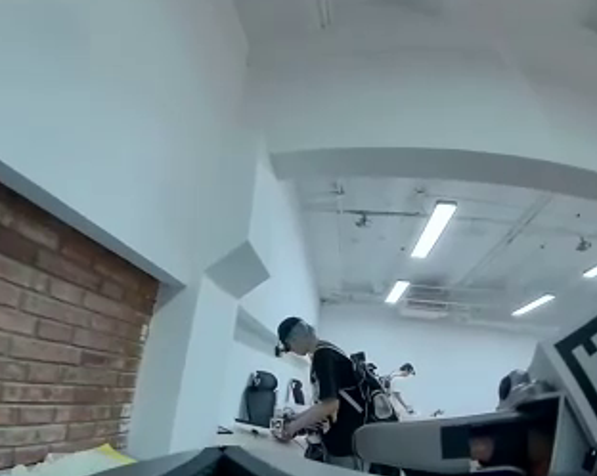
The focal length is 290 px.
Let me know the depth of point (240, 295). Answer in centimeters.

136.5

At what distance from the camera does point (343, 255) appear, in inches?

175.9

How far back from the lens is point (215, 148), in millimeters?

1291

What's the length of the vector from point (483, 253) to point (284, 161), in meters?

3.915

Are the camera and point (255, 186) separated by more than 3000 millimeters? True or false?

false

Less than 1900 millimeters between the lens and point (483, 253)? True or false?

false

